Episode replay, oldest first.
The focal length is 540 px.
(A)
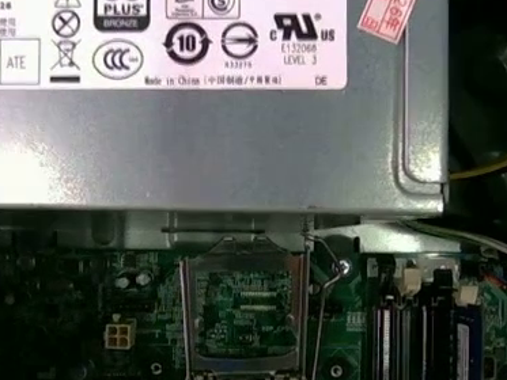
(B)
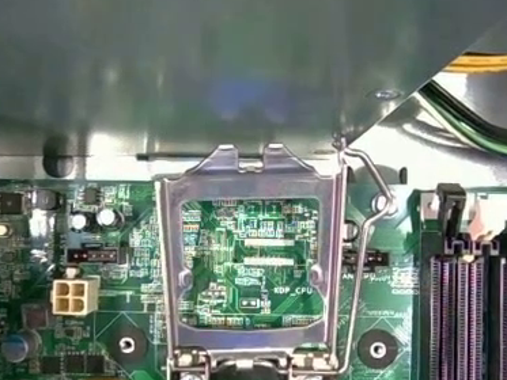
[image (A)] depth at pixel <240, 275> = 9 inches
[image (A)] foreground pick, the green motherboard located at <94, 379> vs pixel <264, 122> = pixel <264, 122>
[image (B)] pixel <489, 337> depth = 6 inches
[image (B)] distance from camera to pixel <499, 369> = 6 inches
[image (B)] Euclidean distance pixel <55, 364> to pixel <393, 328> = 4 inches
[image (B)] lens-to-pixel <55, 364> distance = 6 inches
